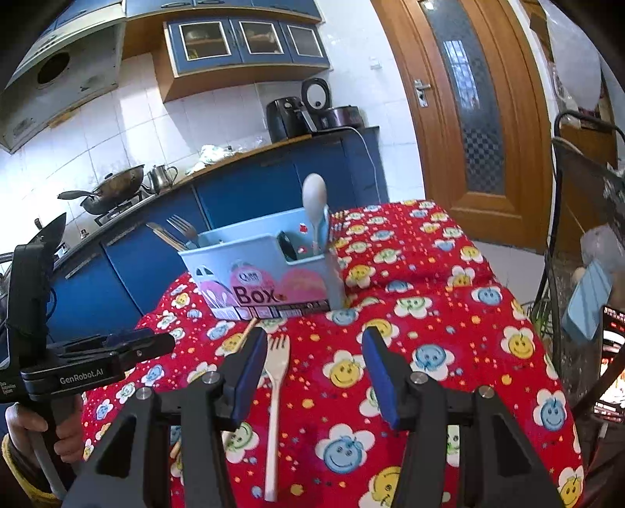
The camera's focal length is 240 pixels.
Which of the spot at <161, 276> and the spot at <219, 95> is at the greater distance from the camera?
Options: the spot at <161, 276> | the spot at <219, 95>
=> the spot at <219, 95>
How far would I have to move to get from the spot at <161, 276> to the spot at <196, 317> in a straight line?
Options: 0.510 m | 0.938 m
=> 0.510 m
The spot at <345, 134> is how far from the camera?
Options: 0.660 m | 1.194 m
=> 1.194 m
Is the gap between the camera and the spot at <196, 317> smaller than 0.7 m?
Options: Yes | No
=> Yes
i need the depth for the spot at <451, 113>
Options: 0.972 m | 2.055 m
=> 0.972 m
Which lies at the greater depth: the spot at <162, 307> or the spot at <388, 311>?
Options: the spot at <162, 307> | the spot at <388, 311>
=> the spot at <162, 307>
Could you tell me how far apart the spot at <219, 95> and the spot at <345, 134> really are?
Options: 1.186 m | 0.819 m | 2.488 m | 1.718 m
=> 0.819 m
